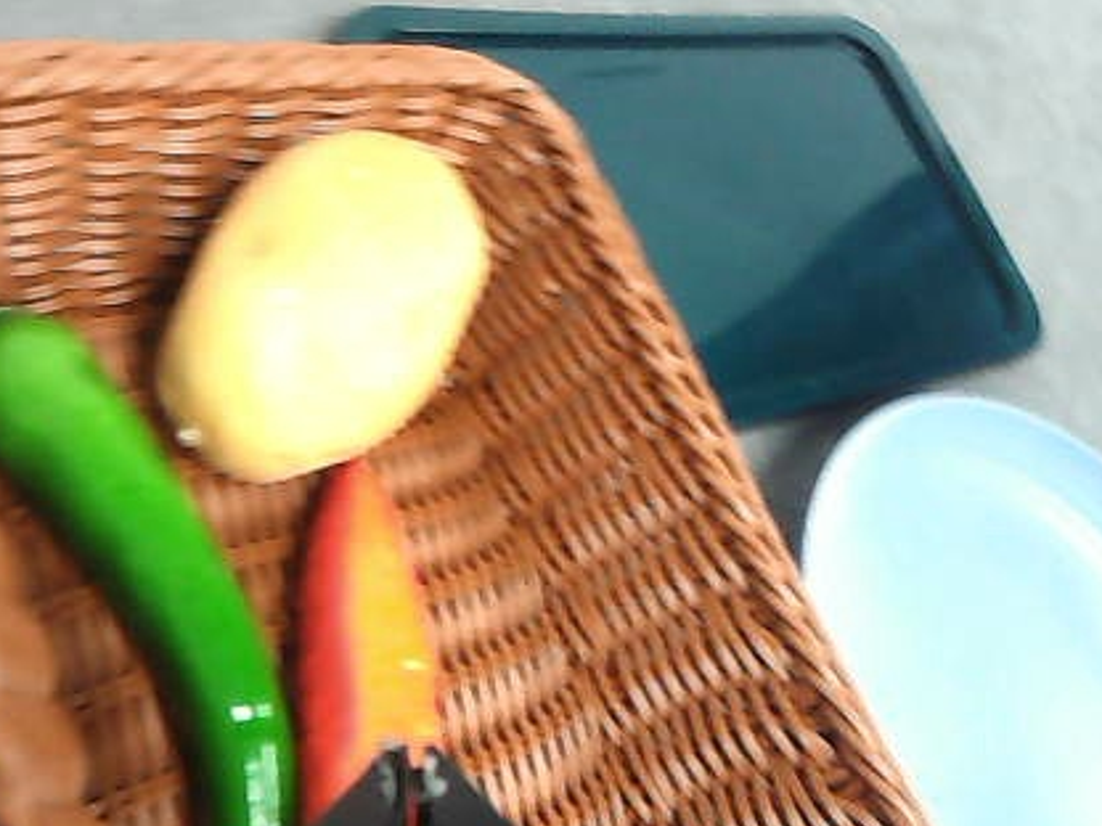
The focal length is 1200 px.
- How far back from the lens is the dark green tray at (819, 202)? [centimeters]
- 44.4 cm.
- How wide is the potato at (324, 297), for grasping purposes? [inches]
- 2.4 in.
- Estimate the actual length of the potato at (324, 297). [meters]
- 0.087 m.
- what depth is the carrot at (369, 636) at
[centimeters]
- 26.1 cm.
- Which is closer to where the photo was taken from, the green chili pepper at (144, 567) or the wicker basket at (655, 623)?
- The green chili pepper.
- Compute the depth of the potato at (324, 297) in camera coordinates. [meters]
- 0.253 m.
